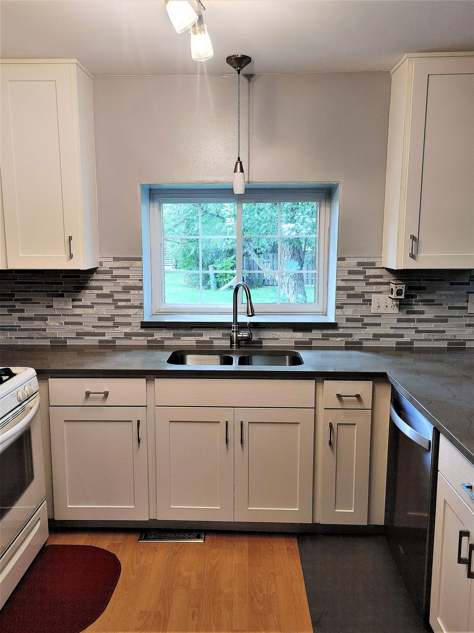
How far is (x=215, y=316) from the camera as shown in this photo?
2.81 m

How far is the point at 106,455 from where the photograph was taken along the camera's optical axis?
2.20 metres

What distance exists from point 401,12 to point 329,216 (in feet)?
3.83

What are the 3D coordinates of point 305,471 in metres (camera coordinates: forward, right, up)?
(2.17, 0.33, -0.75)

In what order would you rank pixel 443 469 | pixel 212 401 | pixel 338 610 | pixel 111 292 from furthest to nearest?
pixel 111 292
pixel 212 401
pixel 338 610
pixel 443 469

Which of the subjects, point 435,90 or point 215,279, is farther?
point 215,279

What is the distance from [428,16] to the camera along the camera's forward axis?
5.89 ft

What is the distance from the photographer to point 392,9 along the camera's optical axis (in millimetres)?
1736

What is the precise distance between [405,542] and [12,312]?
239 centimetres

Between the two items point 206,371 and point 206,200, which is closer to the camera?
point 206,371

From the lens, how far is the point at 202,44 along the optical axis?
1620 millimetres

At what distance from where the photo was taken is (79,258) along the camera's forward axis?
2.36 m

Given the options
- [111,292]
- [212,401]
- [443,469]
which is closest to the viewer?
[443,469]

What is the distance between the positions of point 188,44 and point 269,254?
125cm

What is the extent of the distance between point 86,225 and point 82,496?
1.38 metres

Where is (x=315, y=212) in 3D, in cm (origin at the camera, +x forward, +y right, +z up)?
(281, 49, 65)

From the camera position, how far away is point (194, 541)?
7.22 feet

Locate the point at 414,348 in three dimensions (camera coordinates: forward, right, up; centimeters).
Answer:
(260, 103, -18)

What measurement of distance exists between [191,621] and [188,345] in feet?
4.49

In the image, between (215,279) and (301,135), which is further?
(215,279)

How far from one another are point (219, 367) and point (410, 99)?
160cm

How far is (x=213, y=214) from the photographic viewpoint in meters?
2.85

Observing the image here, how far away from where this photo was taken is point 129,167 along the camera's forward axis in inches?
99.3
